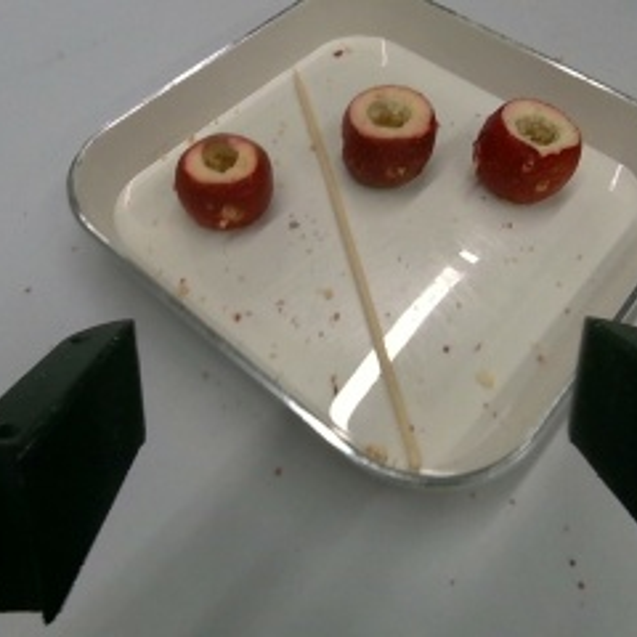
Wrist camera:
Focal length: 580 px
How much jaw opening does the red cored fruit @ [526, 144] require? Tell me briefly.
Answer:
To grasp the red cored fruit @ [526, 144], the gripper must open about 3.1 centimeters.
